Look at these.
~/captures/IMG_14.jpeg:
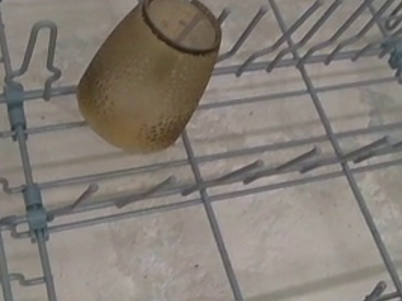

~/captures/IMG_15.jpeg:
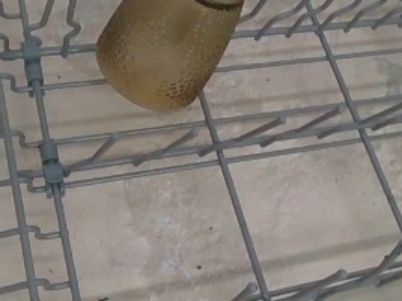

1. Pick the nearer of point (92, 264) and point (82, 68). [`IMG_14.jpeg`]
point (92, 264)
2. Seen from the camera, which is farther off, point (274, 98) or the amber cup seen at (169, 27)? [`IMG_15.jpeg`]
point (274, 98)
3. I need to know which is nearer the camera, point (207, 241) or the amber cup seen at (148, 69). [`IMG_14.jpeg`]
amber cup seen at (148, 69)
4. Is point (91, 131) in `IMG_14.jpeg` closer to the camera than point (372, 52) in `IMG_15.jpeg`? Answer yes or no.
Yes.
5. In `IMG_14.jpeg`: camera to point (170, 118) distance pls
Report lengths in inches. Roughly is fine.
14
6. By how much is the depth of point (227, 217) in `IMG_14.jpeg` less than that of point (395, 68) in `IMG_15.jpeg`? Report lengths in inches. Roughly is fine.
3
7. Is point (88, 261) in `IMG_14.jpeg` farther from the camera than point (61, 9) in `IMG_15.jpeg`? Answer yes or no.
No.
